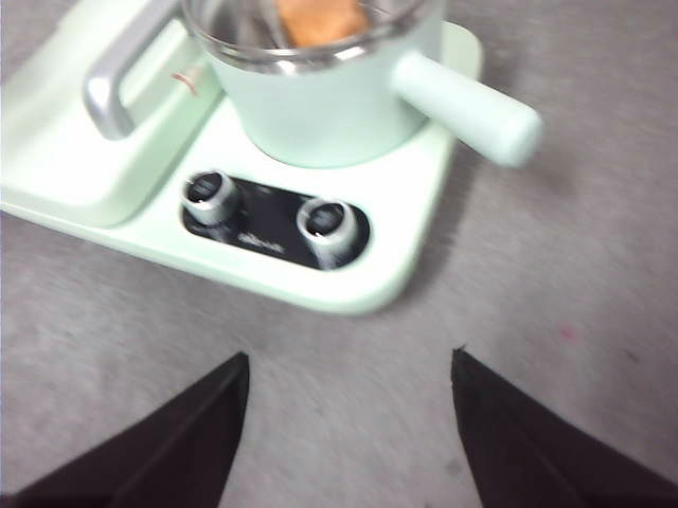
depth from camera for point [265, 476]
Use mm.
285 millimeters
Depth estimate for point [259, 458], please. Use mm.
291 millimeters
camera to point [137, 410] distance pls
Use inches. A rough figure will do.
13 inches
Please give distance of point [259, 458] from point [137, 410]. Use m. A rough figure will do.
0.09 meters
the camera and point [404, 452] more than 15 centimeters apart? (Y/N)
Y
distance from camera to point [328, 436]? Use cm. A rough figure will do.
29 centimeters
